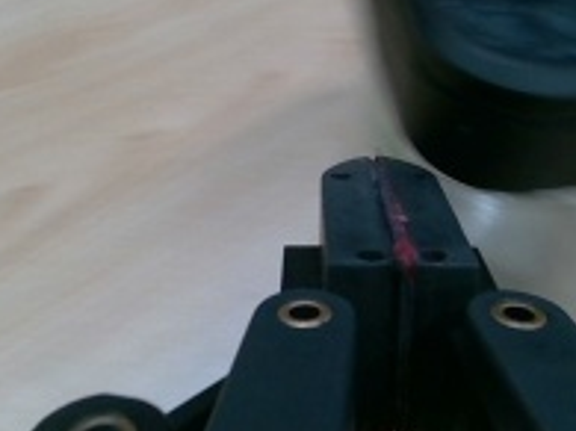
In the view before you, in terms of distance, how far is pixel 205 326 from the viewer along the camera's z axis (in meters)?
0.154

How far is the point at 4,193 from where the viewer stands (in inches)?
7.14

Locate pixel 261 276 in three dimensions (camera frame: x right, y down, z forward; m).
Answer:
(-0.007, 0.015, 0.164)

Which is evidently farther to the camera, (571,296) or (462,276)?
(571,296)

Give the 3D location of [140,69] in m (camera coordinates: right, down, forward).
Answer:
(-0.050, -0.050, 0.217)

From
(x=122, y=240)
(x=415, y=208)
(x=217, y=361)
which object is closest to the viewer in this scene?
(x=415, y=208)

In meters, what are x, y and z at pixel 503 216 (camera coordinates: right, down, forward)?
(0.060, 0.000, 0.176)

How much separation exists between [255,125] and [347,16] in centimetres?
6.9

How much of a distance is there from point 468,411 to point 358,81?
15.3 cm

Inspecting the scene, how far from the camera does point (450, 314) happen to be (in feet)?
0.264

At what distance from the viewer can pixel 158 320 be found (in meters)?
0.156

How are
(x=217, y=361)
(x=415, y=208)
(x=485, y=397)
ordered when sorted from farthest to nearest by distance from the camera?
(x=217, y=361) → (x=415, y=208) → (x=485, y=397)

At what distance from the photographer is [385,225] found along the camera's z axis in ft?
0.299

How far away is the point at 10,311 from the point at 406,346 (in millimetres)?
112

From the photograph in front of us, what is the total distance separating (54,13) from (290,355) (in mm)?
212

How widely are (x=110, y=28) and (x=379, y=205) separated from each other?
170 mm

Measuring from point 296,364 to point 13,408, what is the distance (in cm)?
10.1

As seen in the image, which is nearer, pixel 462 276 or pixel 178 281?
pixel 462 276

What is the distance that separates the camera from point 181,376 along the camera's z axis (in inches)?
5.77

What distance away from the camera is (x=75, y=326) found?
0.154 meters

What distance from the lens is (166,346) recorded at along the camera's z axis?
0.151m

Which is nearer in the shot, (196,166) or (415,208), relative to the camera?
(415,208)

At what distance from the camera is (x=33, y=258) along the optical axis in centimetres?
16.7
